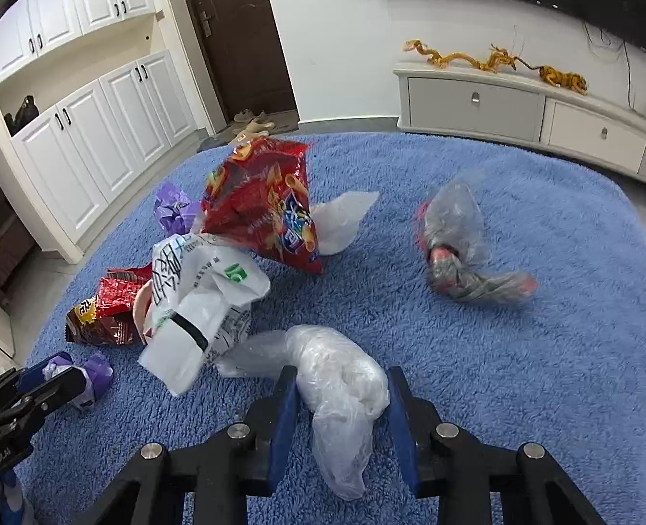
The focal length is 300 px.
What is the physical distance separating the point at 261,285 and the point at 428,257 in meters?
0.087

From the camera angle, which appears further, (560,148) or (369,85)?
(369,85)

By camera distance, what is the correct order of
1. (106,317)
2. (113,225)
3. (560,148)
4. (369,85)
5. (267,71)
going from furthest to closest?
(267,71), (113,225), (369,85), (560,148), (106,317)

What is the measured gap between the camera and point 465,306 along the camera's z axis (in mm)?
138

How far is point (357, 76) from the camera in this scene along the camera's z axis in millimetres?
1267

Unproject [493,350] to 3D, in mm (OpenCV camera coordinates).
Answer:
(80, 39, 117)

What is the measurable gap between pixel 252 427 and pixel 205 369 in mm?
85

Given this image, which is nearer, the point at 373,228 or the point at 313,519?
the point at 313,519

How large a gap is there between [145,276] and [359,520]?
18.7 cm

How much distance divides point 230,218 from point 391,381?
93 mm

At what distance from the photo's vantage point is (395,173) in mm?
236

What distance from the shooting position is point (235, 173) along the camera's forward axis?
0.123 m

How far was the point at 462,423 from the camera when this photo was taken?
9.9 cm

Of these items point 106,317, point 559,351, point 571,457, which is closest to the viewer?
point 571,457

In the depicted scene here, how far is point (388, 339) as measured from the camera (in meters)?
0.136

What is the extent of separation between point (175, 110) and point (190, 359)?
8.196ft

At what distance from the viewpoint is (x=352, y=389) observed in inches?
3.76

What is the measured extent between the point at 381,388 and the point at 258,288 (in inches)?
2.36

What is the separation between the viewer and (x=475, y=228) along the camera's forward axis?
6.04 inches

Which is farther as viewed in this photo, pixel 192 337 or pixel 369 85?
pixel 369 85

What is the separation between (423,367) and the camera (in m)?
0.121

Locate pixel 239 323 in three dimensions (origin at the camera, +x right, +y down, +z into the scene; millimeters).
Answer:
(-35, 25, 118)

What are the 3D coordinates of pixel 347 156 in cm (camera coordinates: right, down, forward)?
(2.3, -10.3, 27.3)
